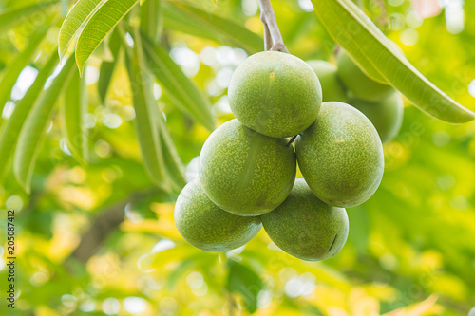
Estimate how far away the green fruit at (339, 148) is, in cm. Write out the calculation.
Opposite edges: (339, 102), (339, 207)
Real size ≈ 6.6 cm
Size in pixels = 207 − 102 = 105 px
Focal length ≈ 1270 px
Distance = focal length × real size / size in pixels = 1270 × 6.6 / 105 = 79.8 cm
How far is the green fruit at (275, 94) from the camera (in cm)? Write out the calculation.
Opposite edges: (227, 93), (322, 93)
Real size ≈ 5.9 cm
Size in pixels = 322 − 227 = 95 px
Distance = focal length × real size / size in pixels = 1270 × 5.9 / 95 = 78.9 cm
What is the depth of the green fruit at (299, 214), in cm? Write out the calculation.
Opposite edges: (279, 205), (340, 250)
Real size ≈ 4.8 cm
Size in pixels = √((340 − 279)² + (250 − 205)²) = 76 px
Distance = focal length × real size / size in pixels = 1270 × 4.8 / 76 = 80.2 cm
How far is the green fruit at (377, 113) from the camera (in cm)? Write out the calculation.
Opposite edges: (352, 99), (388, 142)
Real size ≈ 4.2 cm
Size in pixels = √((388 − 352)² + (142 − 99)²) = 56 px
Distance = focal length × real size / size in pixels = 1270 × 4.2 / 56 = 95.2 cm
